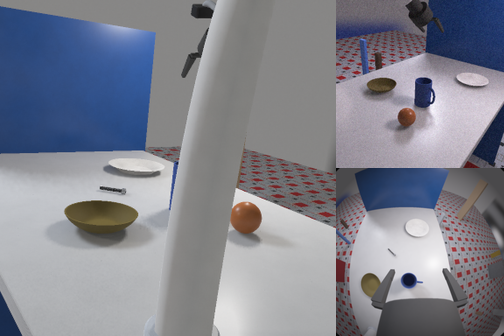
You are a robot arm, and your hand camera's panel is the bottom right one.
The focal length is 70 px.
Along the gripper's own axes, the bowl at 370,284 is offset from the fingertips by 29.9 cm to the left, 24.2 cm down and 13.8 cm forward.
